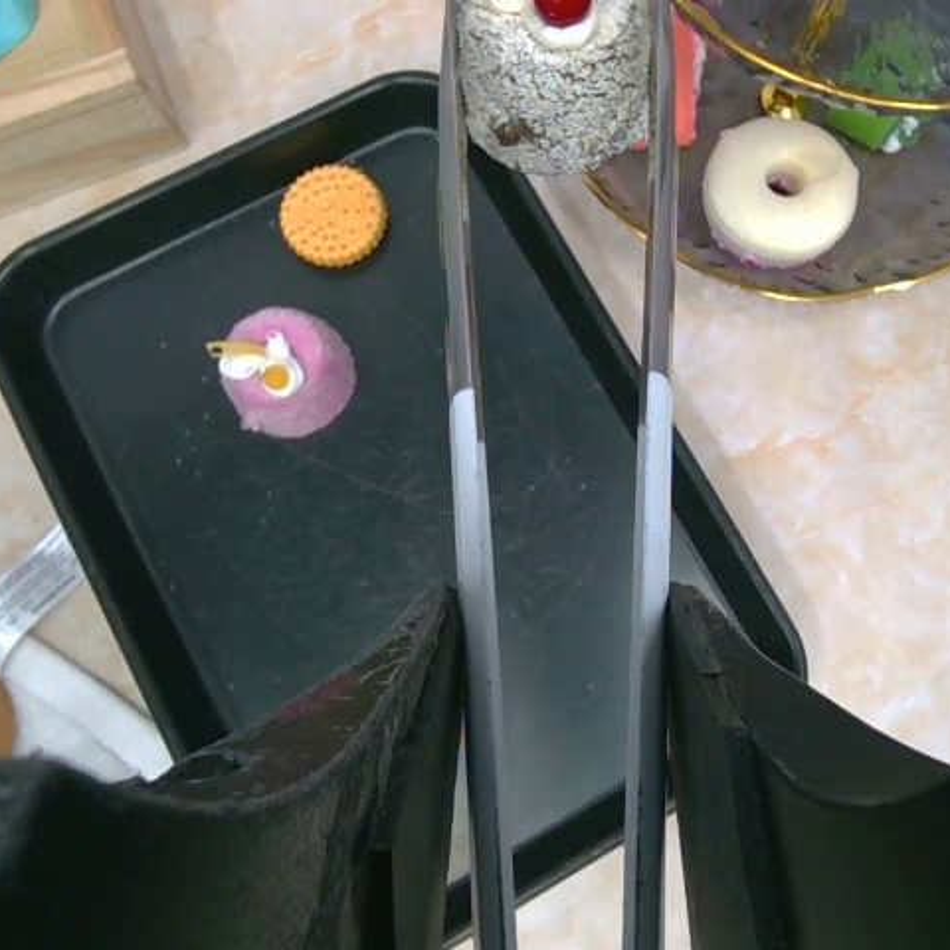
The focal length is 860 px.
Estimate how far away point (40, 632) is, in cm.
36.2
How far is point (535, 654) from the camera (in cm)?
36.9
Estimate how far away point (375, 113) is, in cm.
39.6
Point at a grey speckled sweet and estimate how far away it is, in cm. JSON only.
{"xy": [553, 99], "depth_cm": 17.2}
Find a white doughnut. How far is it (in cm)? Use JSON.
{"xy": [780, 179], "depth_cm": 38.6}
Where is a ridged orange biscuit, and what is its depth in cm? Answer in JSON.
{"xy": [333, 216], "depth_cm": 38.8}
